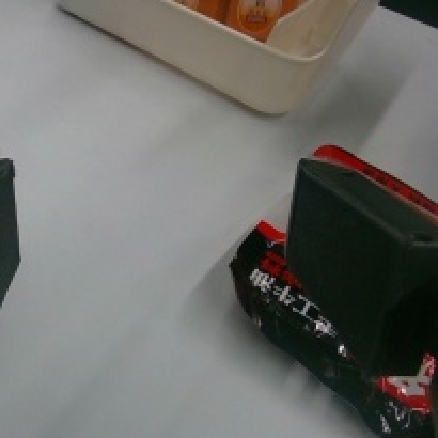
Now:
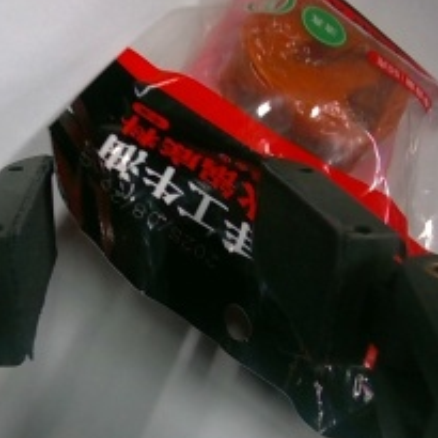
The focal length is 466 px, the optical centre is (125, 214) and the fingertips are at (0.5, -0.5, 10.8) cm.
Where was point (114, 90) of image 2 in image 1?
[256, 245]
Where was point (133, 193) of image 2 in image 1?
[268, 298]
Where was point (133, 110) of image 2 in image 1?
[266, 255]
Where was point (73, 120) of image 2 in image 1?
[237, 261]
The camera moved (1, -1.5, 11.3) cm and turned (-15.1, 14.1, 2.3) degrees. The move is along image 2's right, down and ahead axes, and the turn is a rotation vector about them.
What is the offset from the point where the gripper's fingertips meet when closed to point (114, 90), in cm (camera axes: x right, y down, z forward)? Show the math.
Match in image 1: (256, 245)
Lens distortion: small, but the shift is too small to rely on once the turn is undone
Estimated depth ≈ 10.6 cm
Right of the camera = (x − centre x) × depth ÷ focal length = (114 − 125) × 10.6 ÷ 466 = -0.3 cm
Down from the camera = (y − centre y) × depth ÷ focal length = (90 − 214) × 10.6 ÷ 466 = -2.8 cm
From the fingertips = (right, down, depth) − fingertips = (-0.3, -2.8, 10.6) − (0.5, -0.5, 10.8) = (-0.8, -2.3, -0.2) cm
If I closed now, would that point be between the fingertips? no
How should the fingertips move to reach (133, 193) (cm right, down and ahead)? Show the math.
Match in image 1: (268, 298)
Lens distortion: small, but the shift is too small to rely on once the turn is undone
Estimated depth ≈ 10.7 cm
Right of the camera = (x − centre x) × depth ÷ focal length = (133 − 125) × 10.7 ÷ 466 = 0.2 cm
Down from the camera = (y − centre y) × depth ÷ focal length = (193 − 214) × 10.7 ÷ 466 = -0.5 cm
From the fingertips = (right, down, depth) − fingertips = (0.2, -0.5, 10.7) − (0.5, -0.5, 10.8) = (-0.3, 0.0, -0.1) cm
If I closed now, would that point be between the fingertips? yes
